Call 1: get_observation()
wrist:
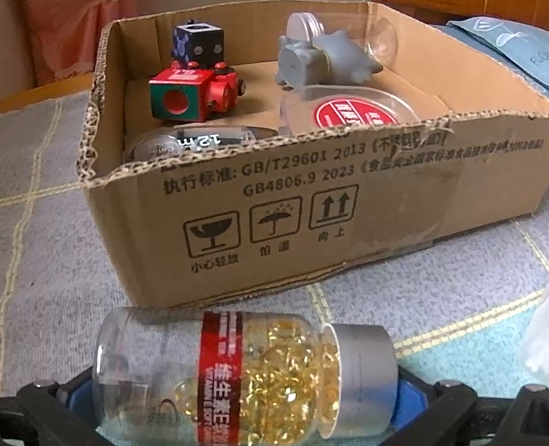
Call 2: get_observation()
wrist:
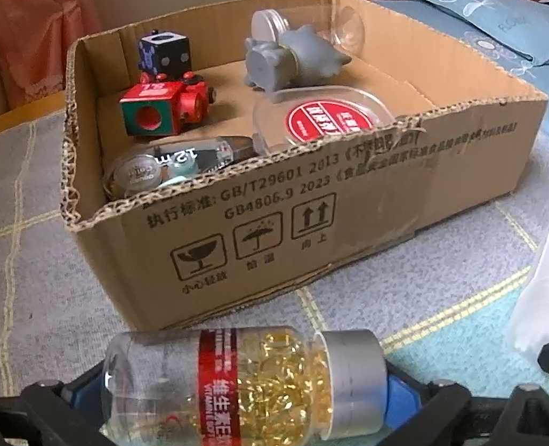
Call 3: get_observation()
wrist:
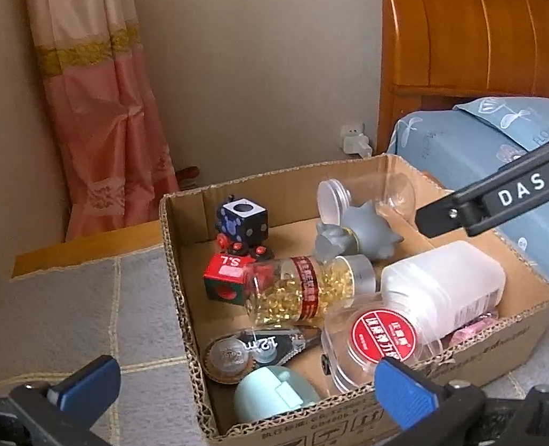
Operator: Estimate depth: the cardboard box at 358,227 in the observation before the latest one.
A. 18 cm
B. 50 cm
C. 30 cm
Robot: A
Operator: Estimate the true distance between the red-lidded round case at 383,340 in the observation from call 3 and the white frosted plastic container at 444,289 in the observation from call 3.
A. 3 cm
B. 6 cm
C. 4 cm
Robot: B
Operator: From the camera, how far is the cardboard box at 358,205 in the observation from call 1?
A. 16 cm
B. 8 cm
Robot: A
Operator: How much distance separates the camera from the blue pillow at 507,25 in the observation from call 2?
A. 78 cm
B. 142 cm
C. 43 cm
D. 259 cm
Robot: A
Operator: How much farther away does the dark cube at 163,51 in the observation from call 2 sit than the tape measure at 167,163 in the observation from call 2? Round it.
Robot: 5 cm
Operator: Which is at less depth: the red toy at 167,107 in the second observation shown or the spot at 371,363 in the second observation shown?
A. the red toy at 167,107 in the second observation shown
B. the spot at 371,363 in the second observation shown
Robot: B
